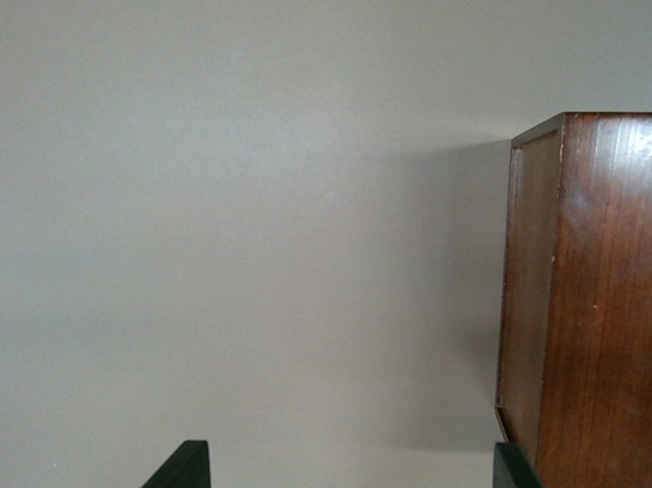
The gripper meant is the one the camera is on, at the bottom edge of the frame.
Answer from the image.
the mahogany box at 640,318 offset from the gripper tips along pointing direction (centimeters): 22.7
lateral move to align with the mahogany box at 640,318 (centimeters; use signs: + is right): 21.9
Up or down in image to aim the gripper at the mahogany box at 640,318: up
